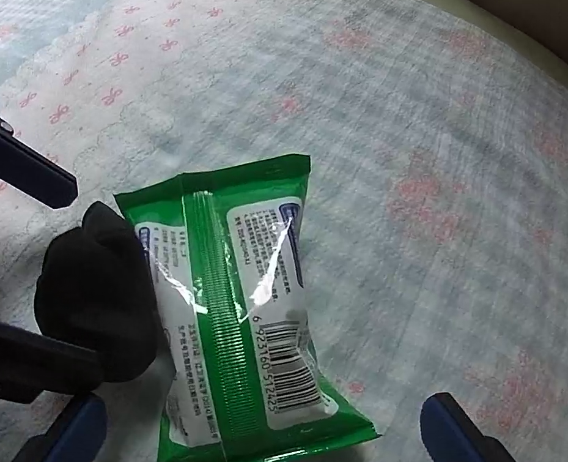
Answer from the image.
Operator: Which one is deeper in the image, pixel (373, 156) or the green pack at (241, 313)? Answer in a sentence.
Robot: Pixel (373, 156), it's more distant.
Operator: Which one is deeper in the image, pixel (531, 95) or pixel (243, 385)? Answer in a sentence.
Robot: Pixel (531, 95), it's more distant.
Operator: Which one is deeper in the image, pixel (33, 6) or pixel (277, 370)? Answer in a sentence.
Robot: Pixel (33, 6), it's more distant.
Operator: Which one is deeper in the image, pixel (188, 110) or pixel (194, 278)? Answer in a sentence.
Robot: Pixel (188, 110), it's more distant.
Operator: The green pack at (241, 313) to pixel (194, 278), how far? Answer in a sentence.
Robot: The distance is about 0.019 m.
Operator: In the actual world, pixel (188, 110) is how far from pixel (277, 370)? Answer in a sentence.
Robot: My estimate is 0.163 m.
